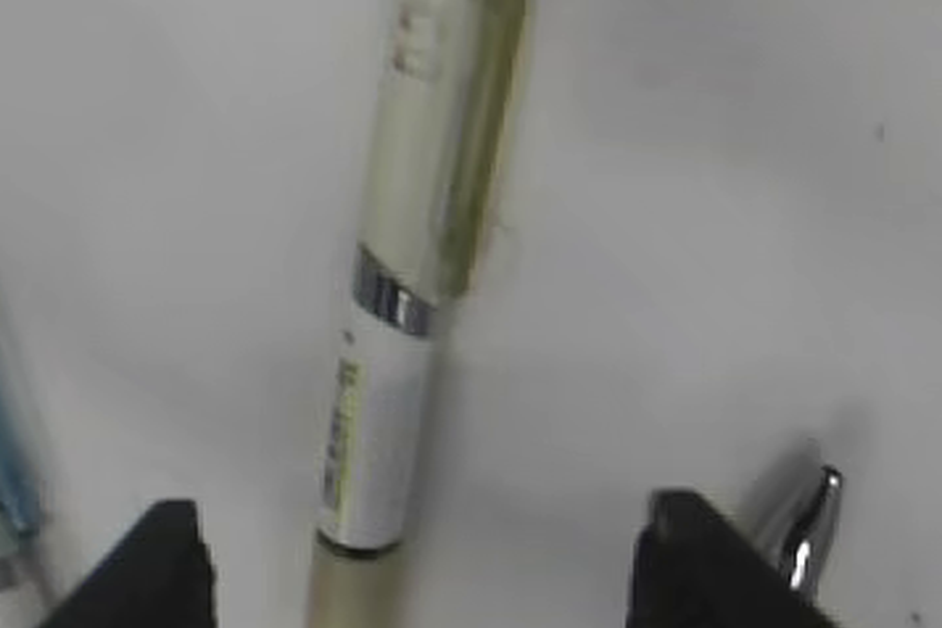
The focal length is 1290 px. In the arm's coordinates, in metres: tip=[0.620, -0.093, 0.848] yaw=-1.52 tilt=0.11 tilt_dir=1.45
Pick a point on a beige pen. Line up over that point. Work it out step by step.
Beige pen: pixel (397, 389)
Where the gripper would land: (444, 323)
Offset right in the image ≈ -0.006 m
Offset up in the image ≈ -0.009 m
Image right, in the arm's axes = (cos(yaw), sin(yaw)) = (cos(-1.52), sin(-1.52)) = (0.051, -0.999)
Image up, in the arm's axes = (-sin(yaw), cos(yaw)) = (0.999, 0.051)
Move = offset right × image right + offset up × image up = -0.006 × (0.051, -0.999) + (-0.009) × (0.999, 0.051) = (-0.009, 0.006) m
Target = tip + move = (0.620, -0.093) + (-0.009, 0.006) = (0.611, -0.087) m
Length of the move = √((-0.009)² + 0.006²) = 0.011 m
Already lined up (within 0.02 m)? 0.011 < 0.02, so yes
